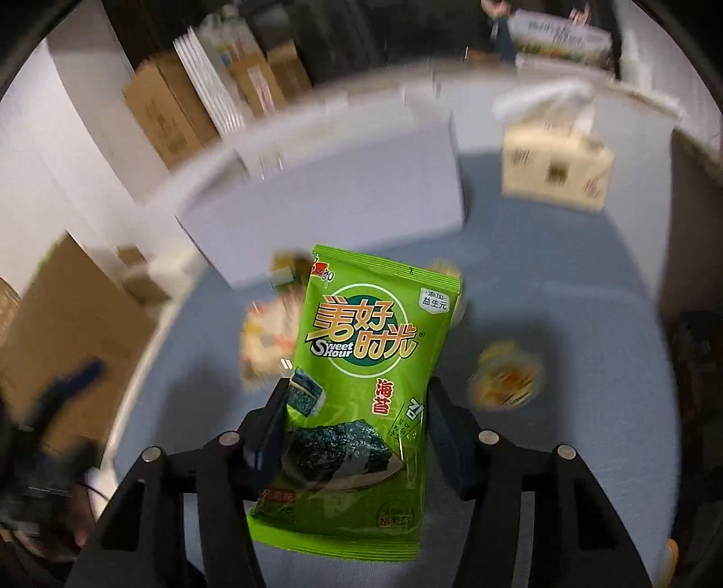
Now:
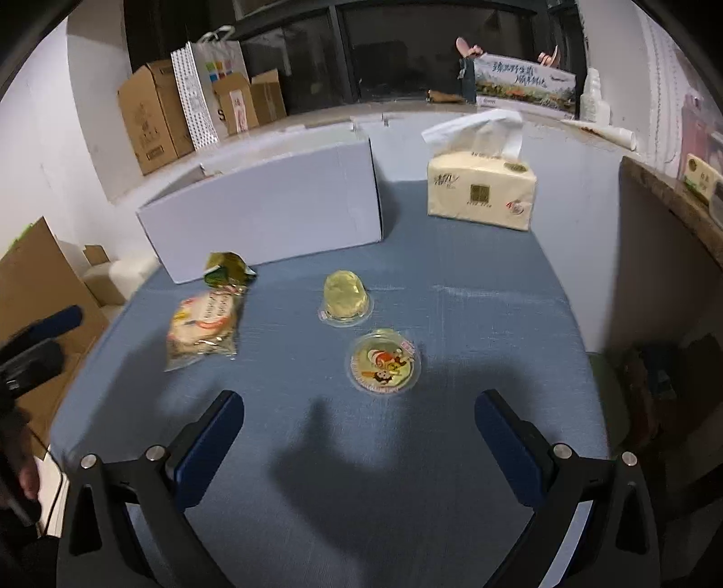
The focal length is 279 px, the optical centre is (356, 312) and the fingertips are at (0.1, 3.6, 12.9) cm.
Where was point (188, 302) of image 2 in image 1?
[256, 311]
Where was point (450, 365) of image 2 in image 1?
[567, 375]
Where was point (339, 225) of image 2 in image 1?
[417, 212]
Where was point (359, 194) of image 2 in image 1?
[438, 178]
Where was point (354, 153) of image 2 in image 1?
[434, 135]
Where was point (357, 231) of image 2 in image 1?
[435, 215]
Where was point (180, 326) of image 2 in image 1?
[254, 342]
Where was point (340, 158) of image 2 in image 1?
[417, 143]
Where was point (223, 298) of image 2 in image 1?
[299, 308]
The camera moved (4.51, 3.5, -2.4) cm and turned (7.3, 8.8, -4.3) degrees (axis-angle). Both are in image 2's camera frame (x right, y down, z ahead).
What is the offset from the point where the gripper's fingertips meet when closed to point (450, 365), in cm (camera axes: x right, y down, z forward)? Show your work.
Same point in image 1: (567, 375)
Lens distortion: too large to triangulate
Depth ≈ 18.7 cm
Right of the camera ≈ 6.7 cm
Down from the camera ≈ 3.7 cm
From the fingertips = (right, down, depth) − fingertips = (6.7, 3.7, 18.7) − (0.1, 3.6, 12.9) = (6.6, 0.1, 5.8) cm
Between the fingers? no
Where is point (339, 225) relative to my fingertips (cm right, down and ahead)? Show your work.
Same point in image 1: (417, 212)
Lens distortion: too large to triangulate
Depth ≈ 29.0 cm
Right of the camera ≈ -1.9 cm
Down from the camera ≈ -9.4 cm
From the fingertips = (right, down, depth) − fingertips = (-1.9, -9.4, 29.0) − (0.1, 3.6, 12.9) = (-2.0, -13.0, 16.1) cm
Between the fingers? no
